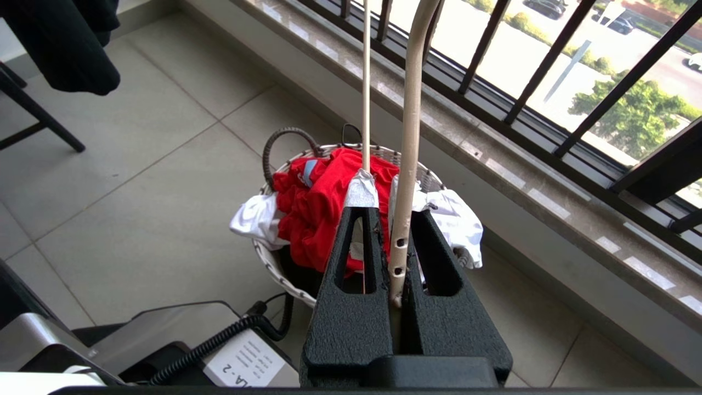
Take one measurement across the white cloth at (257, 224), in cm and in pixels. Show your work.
Actual size: about 8.3 cm
Opposite edges: (231, 229), (279, 220)
Size in the image = sqrt((279 - 231)^2 + (229 - 220)^2) = 49 px
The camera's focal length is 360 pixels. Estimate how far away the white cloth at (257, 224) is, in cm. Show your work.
Distance = focal length * actual size / size in the image = 360 * 8.3 / 49 = 61.0 cm
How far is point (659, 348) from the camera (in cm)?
78.5
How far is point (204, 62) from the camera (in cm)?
127.4
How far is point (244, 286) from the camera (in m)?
0.902
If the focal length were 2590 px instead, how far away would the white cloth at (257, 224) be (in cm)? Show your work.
Distance = focal length * actual size / size in the image = 2590 * 8.3 / 49 = 438.7 cm
